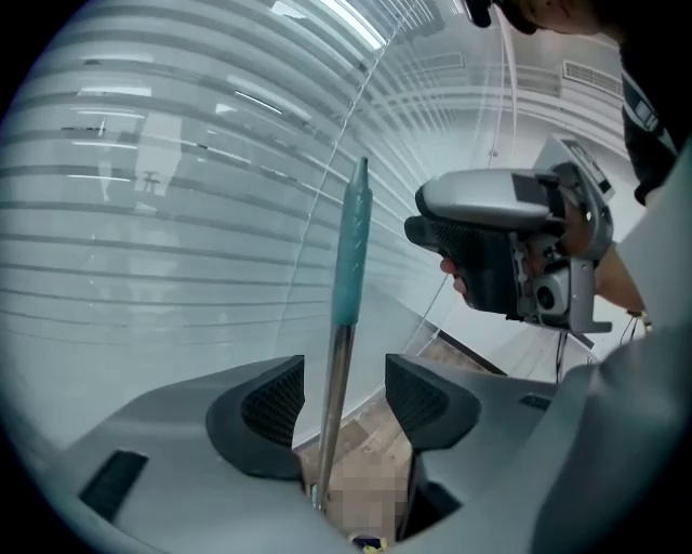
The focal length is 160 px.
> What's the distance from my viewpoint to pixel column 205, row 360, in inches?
5.1 in
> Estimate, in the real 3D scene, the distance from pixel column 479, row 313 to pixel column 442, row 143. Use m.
1.766 m
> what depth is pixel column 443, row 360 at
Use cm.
124.3 cm
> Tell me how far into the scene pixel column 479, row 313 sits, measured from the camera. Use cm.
137.9 cm
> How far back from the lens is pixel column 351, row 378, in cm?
43.0 cm
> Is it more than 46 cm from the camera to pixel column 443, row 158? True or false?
False
